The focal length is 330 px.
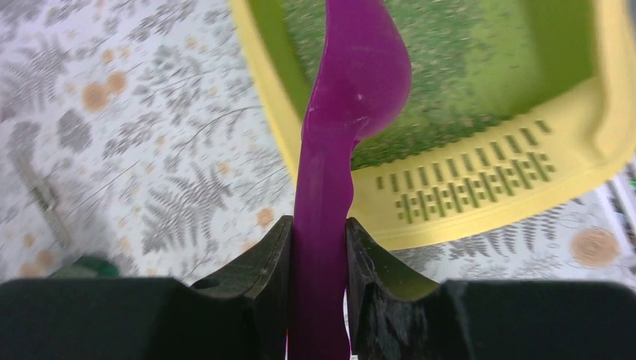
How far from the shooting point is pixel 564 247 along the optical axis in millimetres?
332

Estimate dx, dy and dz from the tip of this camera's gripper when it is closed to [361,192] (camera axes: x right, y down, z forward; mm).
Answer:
(36, -11, 133)

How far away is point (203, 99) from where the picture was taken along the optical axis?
40.5 centimetres

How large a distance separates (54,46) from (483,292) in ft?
1.980

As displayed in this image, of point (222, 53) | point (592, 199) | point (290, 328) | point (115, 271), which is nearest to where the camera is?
point (290, 328)

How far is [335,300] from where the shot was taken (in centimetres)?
11.5

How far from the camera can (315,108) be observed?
0.412 ft

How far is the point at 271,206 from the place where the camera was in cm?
39.5

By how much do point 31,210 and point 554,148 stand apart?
647 millimetres

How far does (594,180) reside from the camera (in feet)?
0.779

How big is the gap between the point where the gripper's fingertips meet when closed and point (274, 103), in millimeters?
140

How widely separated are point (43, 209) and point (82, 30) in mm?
260

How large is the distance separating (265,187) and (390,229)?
0.583 feet

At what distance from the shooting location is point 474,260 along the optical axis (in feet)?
1.149

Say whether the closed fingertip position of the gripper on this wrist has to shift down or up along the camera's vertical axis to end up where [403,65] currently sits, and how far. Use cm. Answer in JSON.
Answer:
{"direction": "up", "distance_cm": 6.6}

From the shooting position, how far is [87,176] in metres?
0.448

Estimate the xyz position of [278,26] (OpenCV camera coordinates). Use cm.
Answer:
(-4.5, -16.8, 34.5)

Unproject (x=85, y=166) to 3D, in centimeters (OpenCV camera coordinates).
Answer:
(-32.8, -2.5, 44.7)

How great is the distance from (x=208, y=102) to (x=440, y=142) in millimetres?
280

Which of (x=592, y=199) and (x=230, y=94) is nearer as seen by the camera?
(x=592, y=199)

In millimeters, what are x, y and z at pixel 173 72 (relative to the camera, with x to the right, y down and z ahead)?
(-188, -142, 412)

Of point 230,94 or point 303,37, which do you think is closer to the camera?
point 303,37

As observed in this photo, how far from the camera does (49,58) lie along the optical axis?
17.72 inches

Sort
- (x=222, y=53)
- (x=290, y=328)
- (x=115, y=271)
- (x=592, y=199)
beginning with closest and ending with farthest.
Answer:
1. (x=290, y=328)
2. (x=592, y=199)
3. (x=222, y=53)
4. (x=115, y=271)

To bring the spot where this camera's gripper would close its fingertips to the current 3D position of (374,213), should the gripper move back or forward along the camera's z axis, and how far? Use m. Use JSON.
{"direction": "forward", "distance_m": 0.126}

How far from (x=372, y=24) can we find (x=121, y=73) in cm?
42.4

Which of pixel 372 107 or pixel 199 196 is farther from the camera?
pixel 199 196
